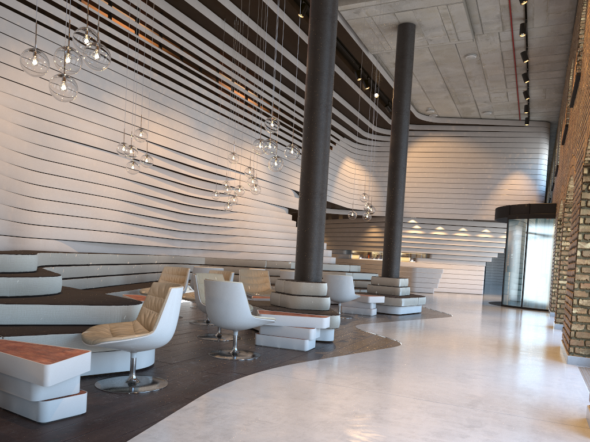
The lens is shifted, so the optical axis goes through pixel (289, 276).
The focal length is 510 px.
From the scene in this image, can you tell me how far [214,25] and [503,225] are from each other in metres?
13.1

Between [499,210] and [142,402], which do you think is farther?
[499,210]

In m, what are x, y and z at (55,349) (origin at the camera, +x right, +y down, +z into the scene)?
(-1.46, 0.46, 3.18)

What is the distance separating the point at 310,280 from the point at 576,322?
3137 millimetres

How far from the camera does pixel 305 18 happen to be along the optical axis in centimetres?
1056

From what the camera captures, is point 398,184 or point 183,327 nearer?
point 183,327

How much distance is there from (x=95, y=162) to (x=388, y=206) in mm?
5867

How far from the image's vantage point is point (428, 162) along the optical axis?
18.1 m

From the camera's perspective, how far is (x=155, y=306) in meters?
4.07

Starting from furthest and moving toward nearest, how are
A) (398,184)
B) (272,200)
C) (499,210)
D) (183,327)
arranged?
(499,210) → (272,200) → (398,184) → (183,327)

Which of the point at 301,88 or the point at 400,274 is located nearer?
the point at 301,88

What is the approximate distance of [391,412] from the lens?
346 centimetres

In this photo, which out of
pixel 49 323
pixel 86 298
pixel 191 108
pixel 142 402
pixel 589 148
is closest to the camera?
pixel 142 402

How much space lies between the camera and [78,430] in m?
2.81

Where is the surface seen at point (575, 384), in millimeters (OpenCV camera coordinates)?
(2629, 999, 4658)

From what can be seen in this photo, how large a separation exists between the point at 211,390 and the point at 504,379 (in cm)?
274

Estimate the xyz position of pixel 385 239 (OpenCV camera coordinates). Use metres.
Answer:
(2.04, -0.78, 10.80)

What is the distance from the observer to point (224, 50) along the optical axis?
10.6 m

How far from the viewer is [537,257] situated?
43.2 ft

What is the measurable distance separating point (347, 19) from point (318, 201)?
230 inches

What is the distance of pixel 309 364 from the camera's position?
487 cm

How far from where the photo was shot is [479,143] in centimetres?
1774

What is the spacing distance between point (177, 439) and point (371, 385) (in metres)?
1.94
